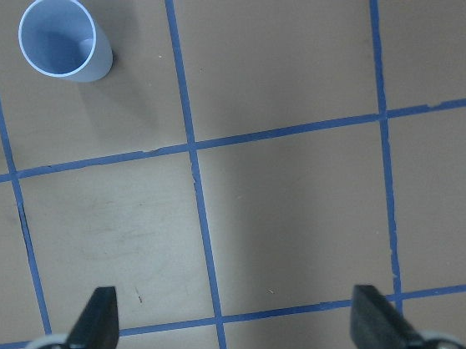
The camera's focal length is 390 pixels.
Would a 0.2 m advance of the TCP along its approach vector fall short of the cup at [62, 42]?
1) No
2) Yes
2

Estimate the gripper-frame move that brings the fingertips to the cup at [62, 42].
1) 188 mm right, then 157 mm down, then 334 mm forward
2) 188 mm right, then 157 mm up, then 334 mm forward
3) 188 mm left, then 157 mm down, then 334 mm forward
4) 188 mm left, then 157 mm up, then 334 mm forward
4

